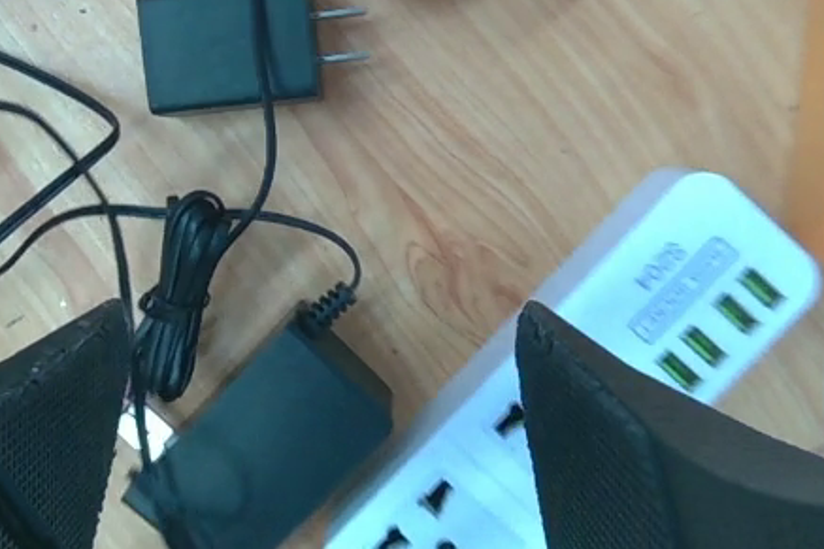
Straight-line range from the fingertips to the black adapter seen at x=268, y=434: 9.0 centimetres.
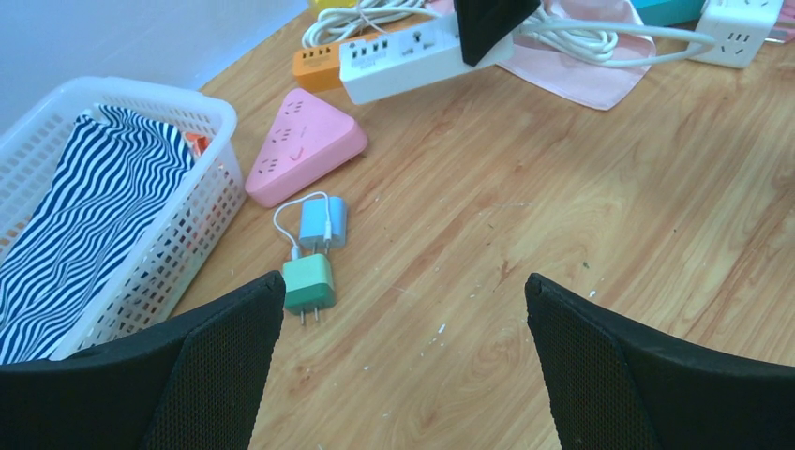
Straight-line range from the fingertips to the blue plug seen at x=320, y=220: 24.7 centimetres.
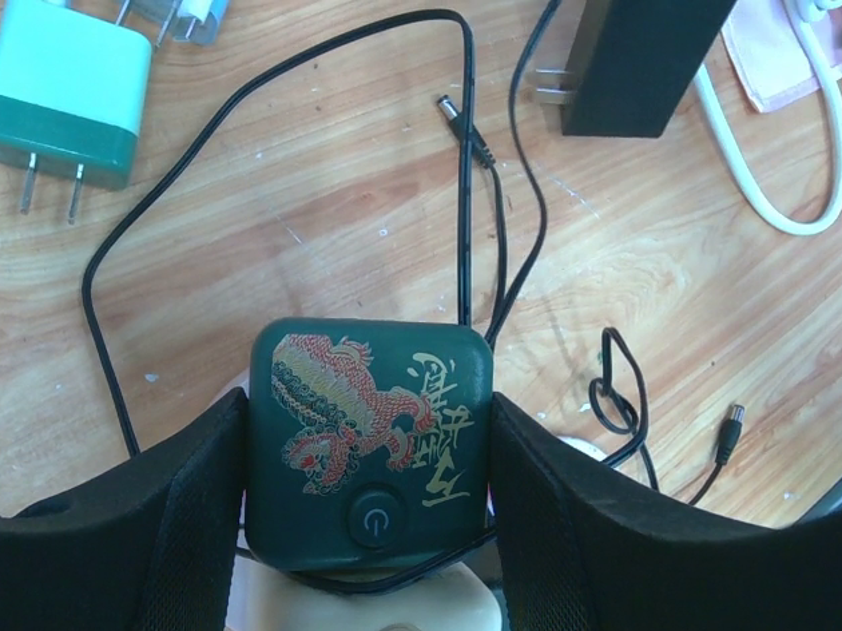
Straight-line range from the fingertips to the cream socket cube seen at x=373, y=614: 5.1 centimetres.
